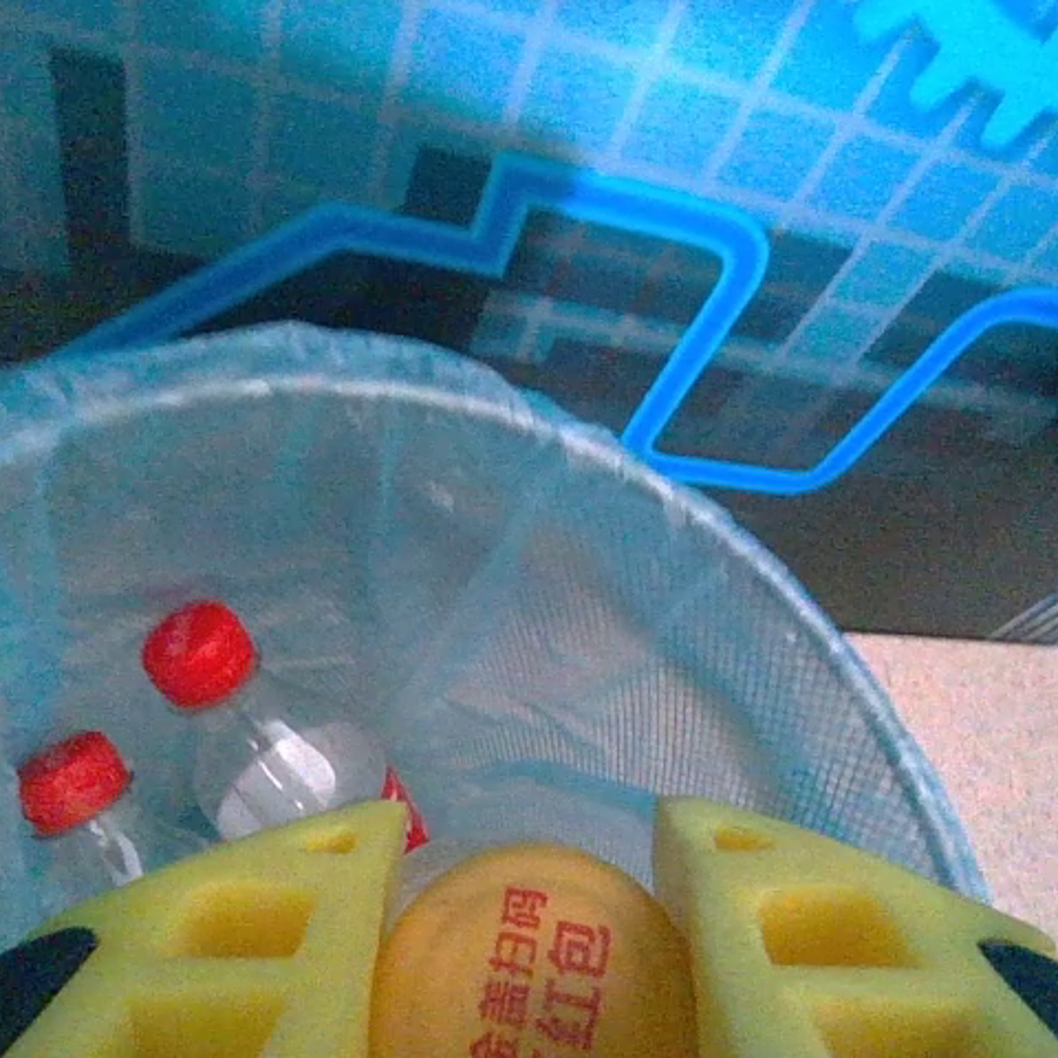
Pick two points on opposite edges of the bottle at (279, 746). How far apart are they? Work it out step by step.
Real size ≈ 5.3 cm
Opposite edges: (213, 822), (320, 699)
Size in pixels = sqrt((320 - 213)^2 + (822 - 699)^2) = 163 px
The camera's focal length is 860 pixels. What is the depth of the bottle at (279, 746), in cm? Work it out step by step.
Depth = focal length * real size / size in pixels = 860 * 5.3 / 163 = 28.0 cm
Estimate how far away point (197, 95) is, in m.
0.257
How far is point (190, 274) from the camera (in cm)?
30.9
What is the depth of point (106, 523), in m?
0.210
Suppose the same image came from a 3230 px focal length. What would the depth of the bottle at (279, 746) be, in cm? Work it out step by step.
Depth = focal length * real size / size in pixels = 3230 * 5.3 / 163 = 105.0 cm
